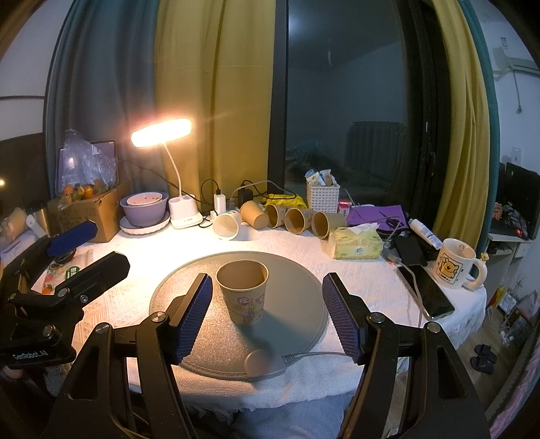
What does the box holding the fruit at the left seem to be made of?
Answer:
Brown cardboard
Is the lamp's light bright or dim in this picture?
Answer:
The lamp is glowing brightly, with a warm orange-white light.
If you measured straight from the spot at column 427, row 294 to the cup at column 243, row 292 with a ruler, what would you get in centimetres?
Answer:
~35.4 cm
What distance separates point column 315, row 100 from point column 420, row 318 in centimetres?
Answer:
Around 79.0 cm.
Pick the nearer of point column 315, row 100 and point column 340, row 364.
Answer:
It looks like point column 340, row 364 is nearer.
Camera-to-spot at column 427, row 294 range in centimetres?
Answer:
Depth: 30.4 cm.
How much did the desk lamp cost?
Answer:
Can't tell from the photo.
